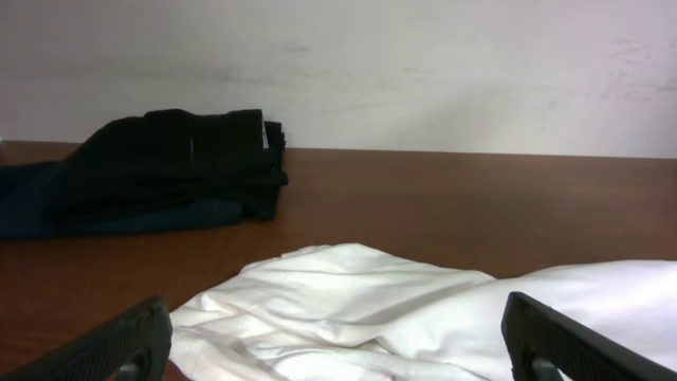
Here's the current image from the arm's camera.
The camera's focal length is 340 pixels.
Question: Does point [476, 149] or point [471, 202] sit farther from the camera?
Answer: Point [476, 149].

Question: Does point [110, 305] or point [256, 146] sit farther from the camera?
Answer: Point [256, 146].

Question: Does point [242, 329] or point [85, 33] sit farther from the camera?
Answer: Point [85, 33].

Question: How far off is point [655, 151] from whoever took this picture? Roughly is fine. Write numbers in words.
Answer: Sixty-seven centimetres.

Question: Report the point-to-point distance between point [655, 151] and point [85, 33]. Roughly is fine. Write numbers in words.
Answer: One hundred four centimetres.

